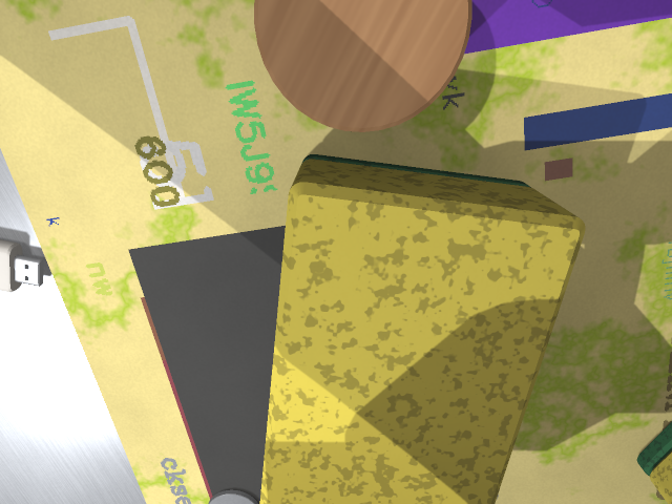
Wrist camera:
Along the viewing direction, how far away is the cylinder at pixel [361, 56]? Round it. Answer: 8 cm.
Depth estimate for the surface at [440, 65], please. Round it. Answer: 8 cm.
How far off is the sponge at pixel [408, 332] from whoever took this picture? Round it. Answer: 10 cm.
